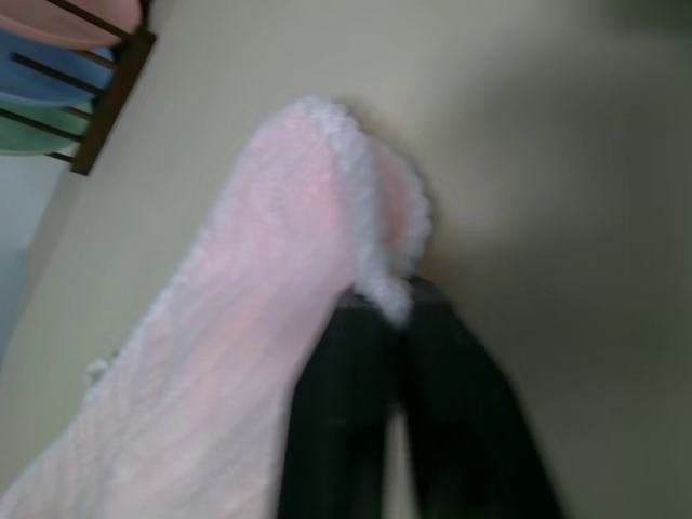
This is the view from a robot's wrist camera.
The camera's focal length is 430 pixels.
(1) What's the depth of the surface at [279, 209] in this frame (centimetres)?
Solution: 13.1 centimetres
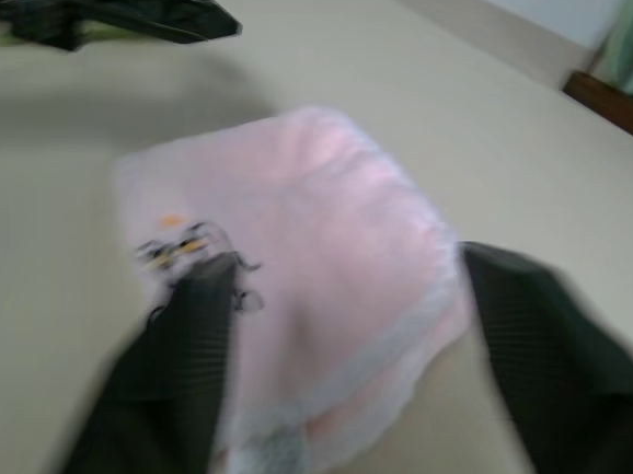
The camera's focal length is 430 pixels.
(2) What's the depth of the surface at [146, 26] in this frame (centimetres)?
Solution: 19.9 centimetres
